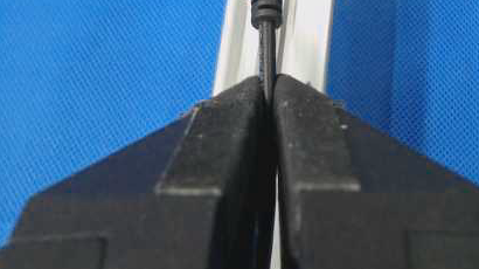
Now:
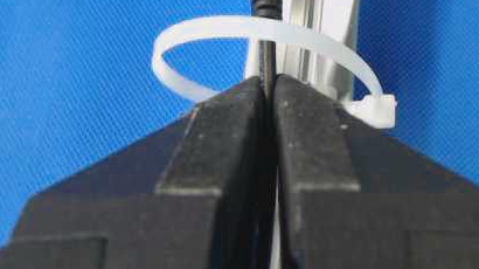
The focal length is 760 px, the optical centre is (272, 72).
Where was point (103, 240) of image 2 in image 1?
on the gripper
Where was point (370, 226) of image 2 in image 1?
on the gripper
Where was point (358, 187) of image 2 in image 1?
on the gripper
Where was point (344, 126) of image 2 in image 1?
on the gripper
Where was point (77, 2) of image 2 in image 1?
out of view
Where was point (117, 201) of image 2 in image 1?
on the gripper
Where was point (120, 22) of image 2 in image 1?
out of view
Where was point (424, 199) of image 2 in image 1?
on the gripper
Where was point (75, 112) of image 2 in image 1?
out of view
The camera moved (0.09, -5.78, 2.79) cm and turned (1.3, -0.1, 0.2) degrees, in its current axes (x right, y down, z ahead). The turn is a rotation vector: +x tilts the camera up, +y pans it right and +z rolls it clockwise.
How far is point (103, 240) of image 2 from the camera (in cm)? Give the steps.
Match in image 1: it moves with the camera, so can't triangulate
Estimated depth ≈ 8.1 cm
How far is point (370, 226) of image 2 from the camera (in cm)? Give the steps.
Match in image 1: it moves with the camera, so can't triangulate
Estimated depth ≈ 8.4 cm
